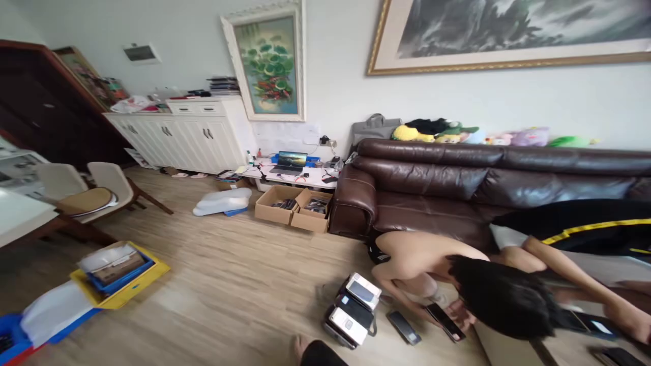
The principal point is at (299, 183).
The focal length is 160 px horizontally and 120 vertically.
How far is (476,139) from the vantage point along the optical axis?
130.4cm

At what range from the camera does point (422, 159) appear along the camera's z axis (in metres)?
1.366

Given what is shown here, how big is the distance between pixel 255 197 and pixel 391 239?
64.65 inches

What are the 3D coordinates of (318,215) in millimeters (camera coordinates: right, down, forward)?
(174, 382, 1442)

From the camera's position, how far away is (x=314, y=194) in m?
1.658

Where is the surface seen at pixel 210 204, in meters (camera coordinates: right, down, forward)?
(-0.843, 0.263, 1.506)

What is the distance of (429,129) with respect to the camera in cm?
132.2

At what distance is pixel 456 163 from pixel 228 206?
2.117 m

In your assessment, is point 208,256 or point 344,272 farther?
point 208,256

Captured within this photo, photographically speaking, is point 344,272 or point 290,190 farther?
point 290,190

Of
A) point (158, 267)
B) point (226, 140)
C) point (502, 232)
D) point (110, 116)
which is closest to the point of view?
point (502, 232)

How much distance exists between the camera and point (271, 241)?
142.1cm

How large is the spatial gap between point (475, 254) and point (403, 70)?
1.557 metres

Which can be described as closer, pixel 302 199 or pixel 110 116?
pixel 302 199

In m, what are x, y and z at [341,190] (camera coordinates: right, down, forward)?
(0.346, 0.077, 1.303)

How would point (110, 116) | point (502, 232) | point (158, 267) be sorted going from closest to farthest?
1. point (502, 232)
2. point (158, 267)
3. point (110, 116)

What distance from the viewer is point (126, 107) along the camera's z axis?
5.705 ft

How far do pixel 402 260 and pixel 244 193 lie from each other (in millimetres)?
1516

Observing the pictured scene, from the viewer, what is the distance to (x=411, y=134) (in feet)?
4.501

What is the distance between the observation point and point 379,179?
1520 mm

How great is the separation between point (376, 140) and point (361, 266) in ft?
4.670

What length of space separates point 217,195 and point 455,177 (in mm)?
2194

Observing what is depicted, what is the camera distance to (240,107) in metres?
1.621
